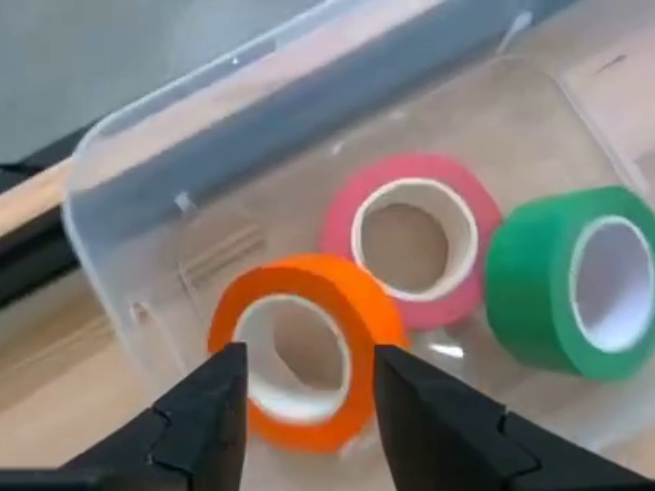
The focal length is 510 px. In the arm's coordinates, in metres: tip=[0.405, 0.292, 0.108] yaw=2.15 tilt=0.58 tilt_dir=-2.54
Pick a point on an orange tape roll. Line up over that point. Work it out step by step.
Orange tape roll: pixel (303, 339)
Where the gripper would land: (298, 388)
Offset right in the picture ≈ 0.002 m
Offset up in the picture ≈ 0.018 m
Picture right, in the arm's axes = (cos(yaw), sin(yaw)) = (cos(2.15), sin(2.15)) = (-0.547, 0.837)
Picture up, in the arm's axes = (-sin(yaw), cos(yaw)) = (-0.837, -0.547)
Move = offset right × picture right + offset up × picture up = 0.002 × (-0.547, 0.837) + 0.018 × (-0.837, -0.547) = (-0.016, -0.008) m
New position = tip + move = (0.405, 0.292) + (-0.016, -0.008) = (0.389, 0.284) m
Length of the move = √((-0.016)² + (-0.008)²) = 0.018 m
Lined up before moving (within 0.02 m)? 0.018 < 0.02, so yes
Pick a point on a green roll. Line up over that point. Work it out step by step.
Green roll: pixel (578, 282)
Where the gripper would land: (298, 388)
Offset right in the picture ≈ 0.088 m
Offset up in the picture ≈ 0.032 m
Picture right, in the arm's axes = (cos(yaw), sin(yaw)) = (cos(2.15), sin(2.15)) = (-0.547, 0.837)
Picture up, in the arm's axes = (-sin(yaw), cos(yaw)) = (-0.837, -0.547)
Move = offset right × picture right + offset up × picture up = 0.088 × (-0.547, 0.837) + 0.032 × (-0.837, -0.547) = (-0.075, 0.056) m
New position = tip + move = (0.405, 0.292) + (-0.075, 0.056) = (0.330, 0.348) m
Length of the move = √((-0.075)² + 0.056²) = 0.094 m
Lined up before moving (within 0.02 m)? 0.094 ≥ 0.02, so no
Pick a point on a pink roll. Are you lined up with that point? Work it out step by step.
Pink roll: pixel (410, 235)
Where the gripper would land: (298, 388)
Offset right in the picture ≈ 0.042 m
Offset up in the picture ≈ 0.056 m
Picture right, in the arm's axes = (cos(yaw), sin(yaw)) = (cos(2.15), sin(2.15)) = (-0.547, 0.837)
Picture up, in the arm's axes = (-sin(yaw), cos(yaw)) = (-0.837, -0.547)
Move = offset right × picture right + offset up × picture up = 0.042 × (-0.547, 0.837) + 0.056 × (-0.837, -0.547) = (-0.070, 0.005) m
New position = tip + move = (0.405, 0.292) + (-0.070, 0.005) = (0.335, 0.297) m
Length of the move = √((-0.070)² + 0.005²) = 0.070 m
Lined up (within 0.02 m)? 0.070 ≥ 0.02, so no
